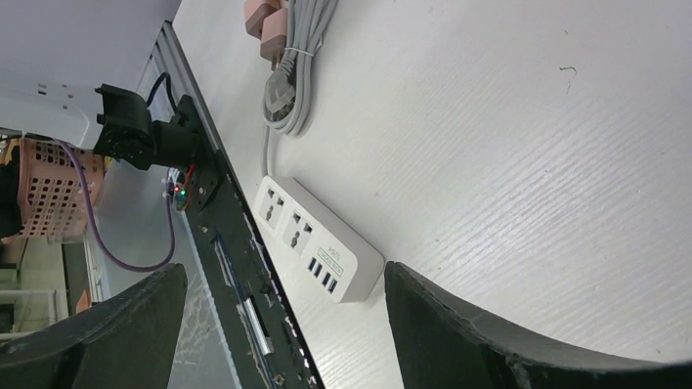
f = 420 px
the socket near 333,269 sideways distance from gripper: Right: 4.0 cm.
remaining fingertip advance to the socket near 333,269: 11.1 cm.
